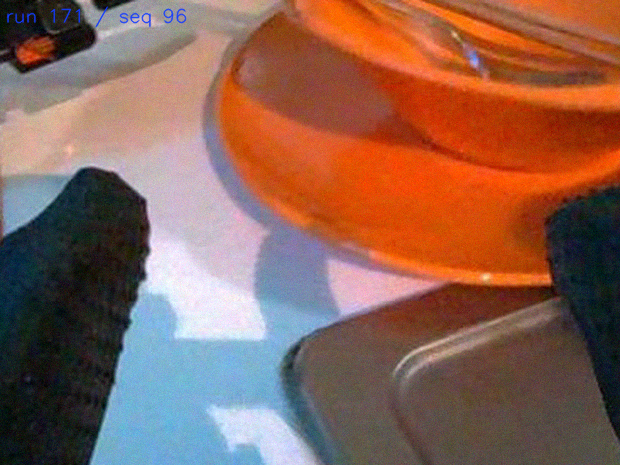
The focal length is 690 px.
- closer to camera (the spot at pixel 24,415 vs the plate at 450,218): spot at pixel 24,415
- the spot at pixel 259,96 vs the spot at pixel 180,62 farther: spot at pixel 180,62
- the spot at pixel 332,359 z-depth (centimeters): 18.5
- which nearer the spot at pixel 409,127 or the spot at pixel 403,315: spot at pixel 403,315
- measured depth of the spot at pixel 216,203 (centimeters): 24.6
